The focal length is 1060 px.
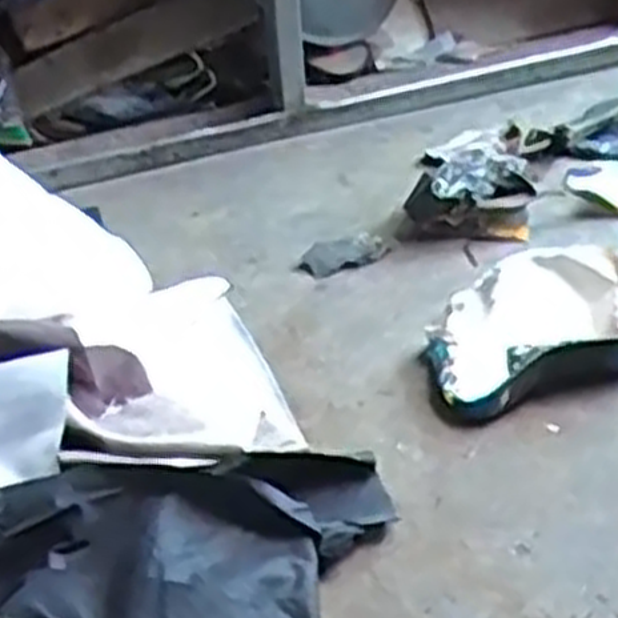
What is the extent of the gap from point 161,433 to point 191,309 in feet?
0.68

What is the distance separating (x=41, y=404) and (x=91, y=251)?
0.26 m

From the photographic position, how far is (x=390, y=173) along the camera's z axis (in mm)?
1363

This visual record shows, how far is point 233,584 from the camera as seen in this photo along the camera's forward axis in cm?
75.8

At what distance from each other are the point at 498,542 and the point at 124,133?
2.638 ft

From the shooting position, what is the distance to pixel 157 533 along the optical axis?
2.562ft

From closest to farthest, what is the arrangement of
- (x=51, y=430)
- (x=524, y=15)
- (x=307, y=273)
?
(x=51, y=430), (x=307, y=273), (x=524, y=15)

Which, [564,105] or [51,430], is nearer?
[51,430]

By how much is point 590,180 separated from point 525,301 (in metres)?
0.26

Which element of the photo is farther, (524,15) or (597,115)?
(524,15)

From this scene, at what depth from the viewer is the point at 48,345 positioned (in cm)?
94.7

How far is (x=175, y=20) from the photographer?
144.9 cm

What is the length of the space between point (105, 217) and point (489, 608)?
0.74 metres

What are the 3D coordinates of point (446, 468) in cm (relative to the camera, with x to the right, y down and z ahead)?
(11.5, 13.4, 91.5)

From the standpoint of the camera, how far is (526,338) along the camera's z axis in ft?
3.31

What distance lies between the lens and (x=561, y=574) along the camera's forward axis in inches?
32.21

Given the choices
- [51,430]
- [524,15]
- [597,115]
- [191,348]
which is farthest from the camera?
[524,15]

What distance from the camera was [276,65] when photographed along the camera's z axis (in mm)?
1399

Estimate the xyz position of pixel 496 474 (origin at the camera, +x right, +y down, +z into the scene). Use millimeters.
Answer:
(154, 137, 906)

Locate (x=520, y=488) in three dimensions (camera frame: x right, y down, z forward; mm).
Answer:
(171, 146, 893)

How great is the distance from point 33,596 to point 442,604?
0.30m

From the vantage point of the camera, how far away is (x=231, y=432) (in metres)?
0.94

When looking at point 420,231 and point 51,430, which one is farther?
point 420,231
